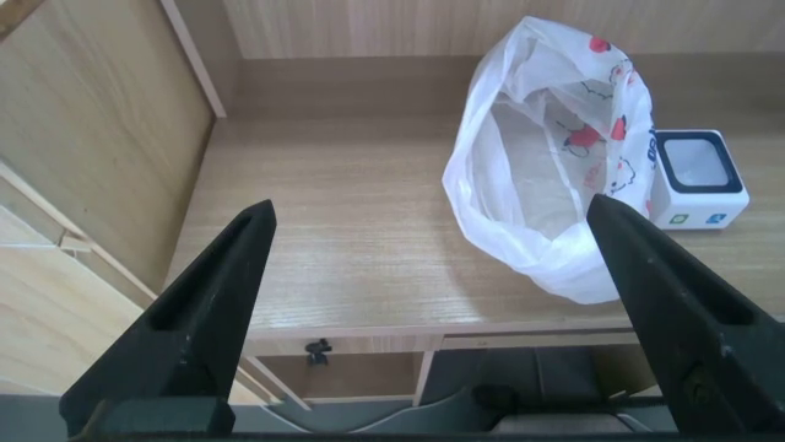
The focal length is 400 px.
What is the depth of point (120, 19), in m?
0.400
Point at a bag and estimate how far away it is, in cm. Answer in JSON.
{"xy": [553, 184], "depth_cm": 53.2}
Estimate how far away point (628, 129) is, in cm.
45.7
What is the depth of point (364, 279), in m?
0.454
